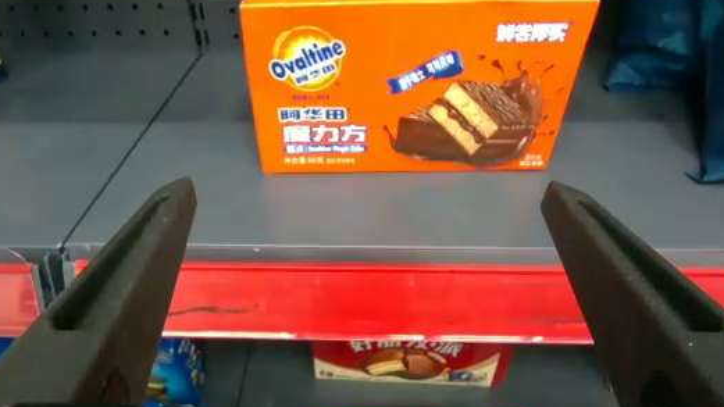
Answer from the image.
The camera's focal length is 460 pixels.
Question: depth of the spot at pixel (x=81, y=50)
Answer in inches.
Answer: The camera is 17.9 inches from the spot at pixel (x=81, y=50).

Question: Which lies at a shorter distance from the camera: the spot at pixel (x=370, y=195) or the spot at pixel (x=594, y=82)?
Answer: The spot at pixel (x=370, y=195) is closer to the camera.

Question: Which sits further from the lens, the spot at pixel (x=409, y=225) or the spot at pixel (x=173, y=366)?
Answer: The spot at pixel (x=173, y=366) sits farther back.

